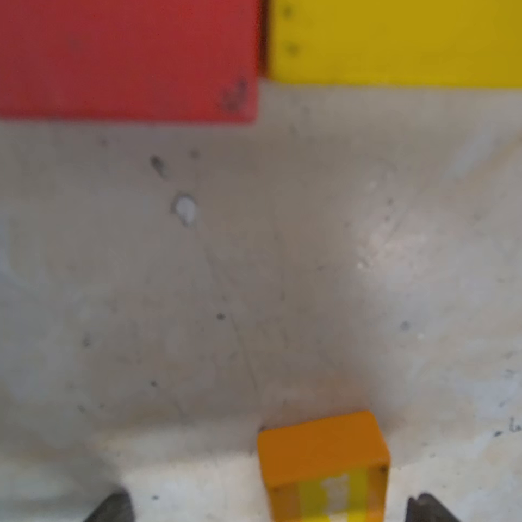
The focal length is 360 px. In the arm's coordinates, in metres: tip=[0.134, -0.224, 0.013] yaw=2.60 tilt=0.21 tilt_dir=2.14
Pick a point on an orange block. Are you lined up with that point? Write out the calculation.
Orange block: at (325, 459)
Going straight down, the gripper lands at: (256, 492)
Offset right in the image ≈ 0.013 m
Offset up in the image ≈ 0.024 m
Image right, in the arm's axes = (cos(yaw), sin(yaw)) = (cos(2.60), sin(2.60)) = (-0.857, 0.516)
Image up, in the arm's axes = (-sin(yaw), cos(yaw)) = (-0.516, -0.857)
Move = offset right · image right + offset up · image up = 0.013 · (-0.857, 0.516) + 0.024 · (-0.516, -0.857) = (-0.024, -0.014) m
Target = tip + move = (0.134, -0.224) + (-0.024, -0.014) = (0.110, -0.238) m
Length of the move = √((-0.024)² + (-0.014)²) = 0.028 m
Lined up (within 0.02 m)? 0.028 ≥ 0.02, so no
